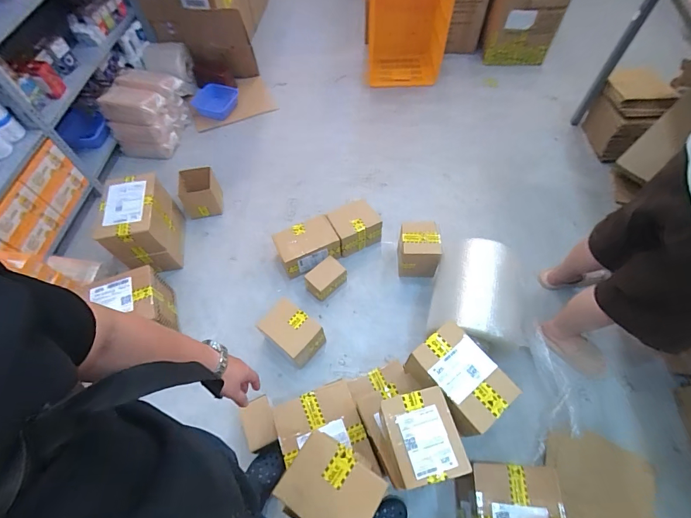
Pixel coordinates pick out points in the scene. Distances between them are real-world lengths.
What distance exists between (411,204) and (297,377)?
0.96 m

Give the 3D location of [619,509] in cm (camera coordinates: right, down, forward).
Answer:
(81.7, 74.8, 106.3)

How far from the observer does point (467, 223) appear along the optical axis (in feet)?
5.54

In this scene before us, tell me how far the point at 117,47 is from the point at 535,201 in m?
2.31

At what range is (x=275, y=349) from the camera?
1.41 m

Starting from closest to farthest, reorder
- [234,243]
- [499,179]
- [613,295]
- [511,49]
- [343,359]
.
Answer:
[613,295] → [343,359] → [234,243] → [499,179] → [511,49]

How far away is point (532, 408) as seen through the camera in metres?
1.22

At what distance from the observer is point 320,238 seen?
58.20 inches

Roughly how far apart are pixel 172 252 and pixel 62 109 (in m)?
0.92

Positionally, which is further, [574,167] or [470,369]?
[574,167]

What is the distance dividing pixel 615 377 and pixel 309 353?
1113 mm

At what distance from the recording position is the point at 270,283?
152.3 cm

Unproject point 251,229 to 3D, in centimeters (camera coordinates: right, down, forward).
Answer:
(-44.5, -14.0, 170.0)

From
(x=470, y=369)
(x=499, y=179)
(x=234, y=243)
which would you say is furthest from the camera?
(x=499, y=179)

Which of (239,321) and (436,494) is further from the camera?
(239,321)

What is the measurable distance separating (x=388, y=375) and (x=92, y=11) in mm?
2127

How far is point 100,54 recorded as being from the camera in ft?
5.48

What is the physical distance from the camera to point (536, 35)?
2.10 meters

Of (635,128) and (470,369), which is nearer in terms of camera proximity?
(470,369)

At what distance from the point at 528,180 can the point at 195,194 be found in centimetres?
160.2

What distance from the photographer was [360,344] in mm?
1399

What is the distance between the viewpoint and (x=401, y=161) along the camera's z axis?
6.241 feet

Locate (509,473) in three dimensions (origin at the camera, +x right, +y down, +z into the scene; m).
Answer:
(0.455, 0.596, 0.990)
